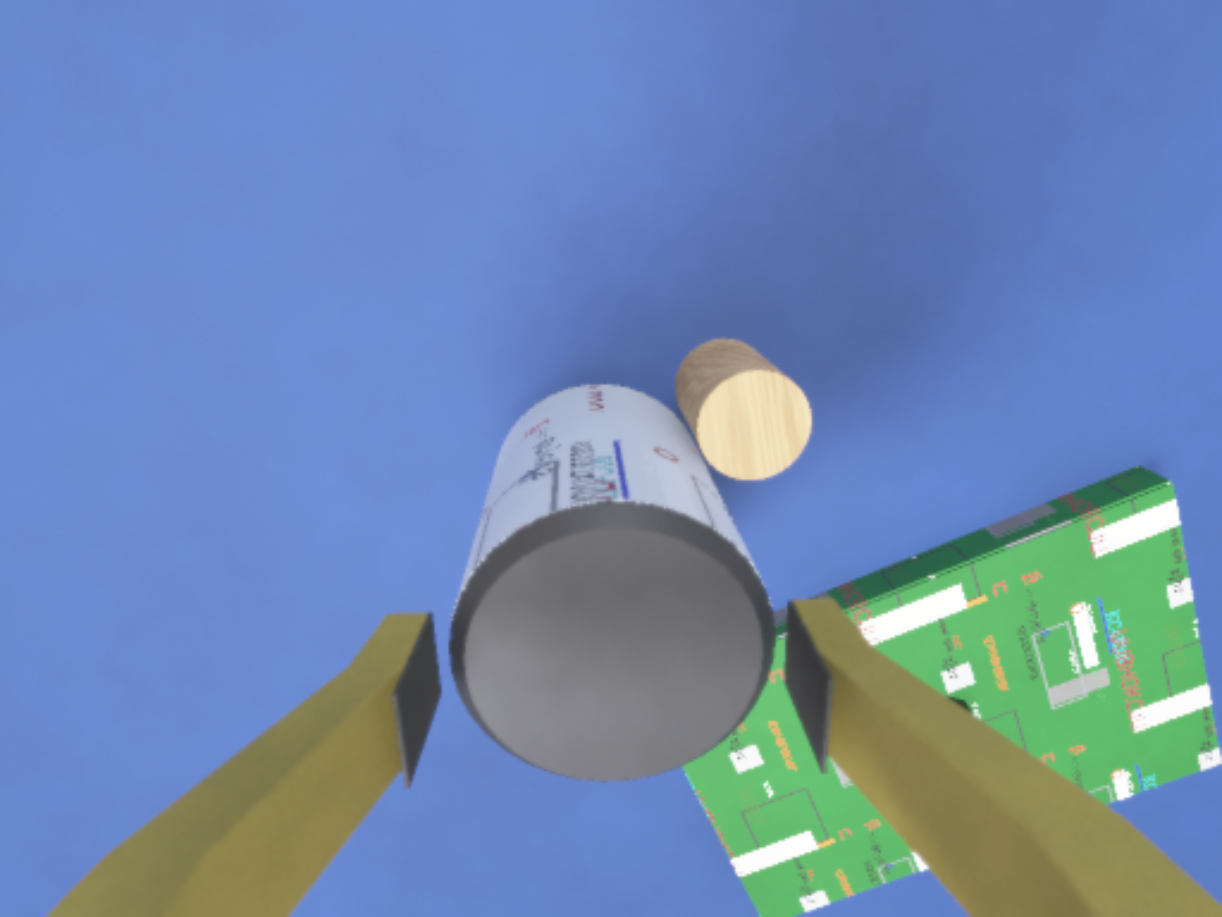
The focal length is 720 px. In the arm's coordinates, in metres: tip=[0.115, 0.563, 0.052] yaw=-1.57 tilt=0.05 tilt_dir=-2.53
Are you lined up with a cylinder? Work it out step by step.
Cylinder: at (741, 409)
Where the gripper would land: (611, 644)
Error right in the image ≈ 0.041 m
Error up in the image ≈ 0.037 m
Image right, in the arm's axes = (cos(yaw), sin(yaw)) = (cos(-1.57), sin(-1.57)) = (0.001, -1.000)
Image up, in the arm's axes = (-sin(yaw), cos(yaw)) = (1.000, 0.001)
Move = error right × image right + error up × image up = 0.041 × (0.001, -1.000) + 0.037 × (1.000, 0.001) = (0.037, -0.041) m
Target = tip + move = (0.115, 0.563) + (0.037, -0.041) = (0.152, 0.522) m
Distance to move = √(0.037² + (-0.041)²) = 0.055 m
Lined up (within 0.02 m)? 0.055 ≥ 0.02, so no
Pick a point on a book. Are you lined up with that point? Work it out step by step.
Book: at (998, 638)
Where the gripper would land: (611, 644)
Error right in the image ≈ 0.151 m
Error up in the image ≈ -0.067 m
Image right, in the arm's axes = (cos(yaw), sin(yaw)) = (cos(-1.57), sin(-1.57)) = (0.001, -1.000)
Image up, in the arm's axes = (-sin(yaw), cos(yaw)) = (1.000, 0.001)
Move = error right × image right + error up × image up = 0.151 × (0.001, -1.000) + (-0.067) × (1.000, 0.001) = (-0.067, -0.151) m
Target = tip + move = (0.115, 0.563) + (-0.067, -0.151) = (0.048, 0.412) m
Distance to move = √((-0.067)² + (-0.151)²) = 0.165 m
Lined up (within 0.02 m)? 0.165 ≥ 0.02, so no
